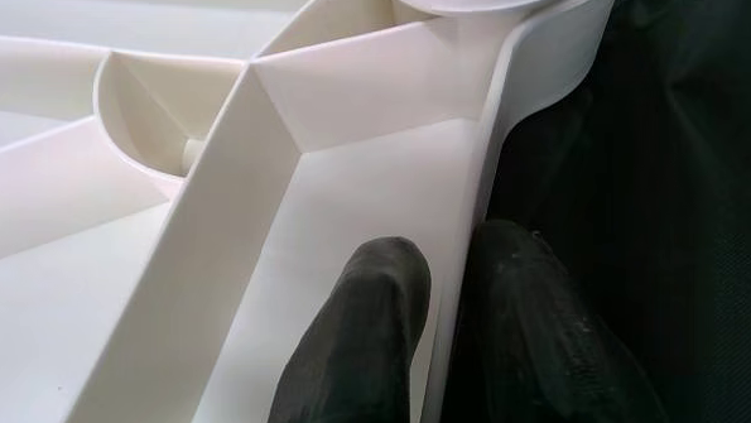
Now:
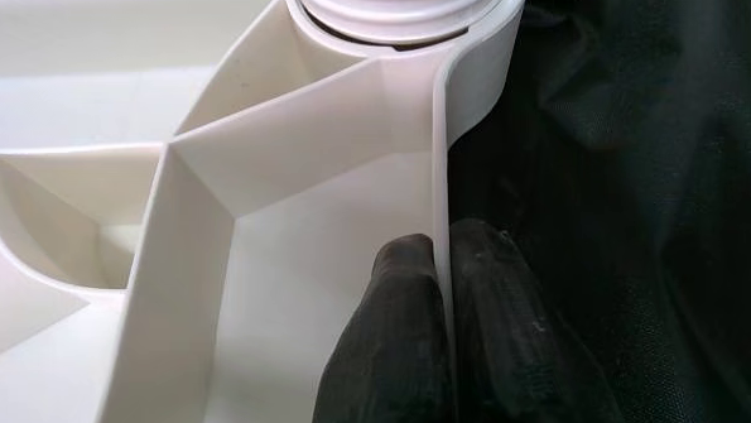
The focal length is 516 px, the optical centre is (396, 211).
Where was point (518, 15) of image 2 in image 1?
moved
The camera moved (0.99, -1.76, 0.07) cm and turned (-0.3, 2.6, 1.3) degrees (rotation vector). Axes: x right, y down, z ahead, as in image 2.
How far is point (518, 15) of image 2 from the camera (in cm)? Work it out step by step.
In image 1: it moved, so can't triangulate
Estimated depth ≈ 12.1 cm
